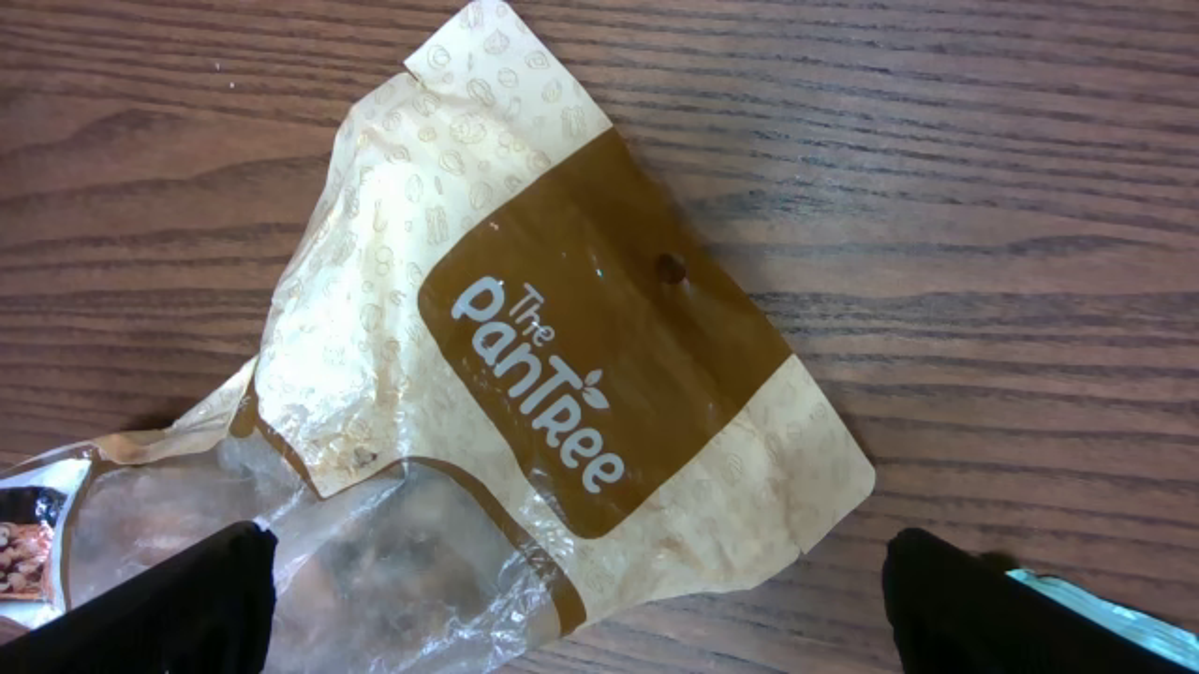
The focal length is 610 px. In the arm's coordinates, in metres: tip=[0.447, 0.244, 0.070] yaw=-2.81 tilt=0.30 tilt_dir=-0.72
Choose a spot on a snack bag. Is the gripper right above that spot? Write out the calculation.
Snack bag: at (527, 437)
Where the gripper would land: (623, 458)
Offset right in the picture ≈ -0.021 m
Offset up in the picture ≈ 0.005 m
Picture right, in the arm's axes = (cos(yaw), sin(yaw)) = (cos(-2.81), sin(-2.81)) = (-0.946, -0.326)
Picture up, in the arm's axes = (-sin(yaw), cos(yaw)) = (0.326, -0.946)
Move = offset right · picture right + offset up · picture up = -0.021 · (-0.946, -0.326) + 0.005 · (0.326, -0.946) = (0.021, 0.002) m
Goal = tip + move = (0.447, 0.244) + (0.021, 0.002) = (0.468, 0.246) m
Length of the move = √(0.021² + 0.002²) = 0.021 m
Lined up (within 0.02 m)? 0.021 ≥ 0.02, so no
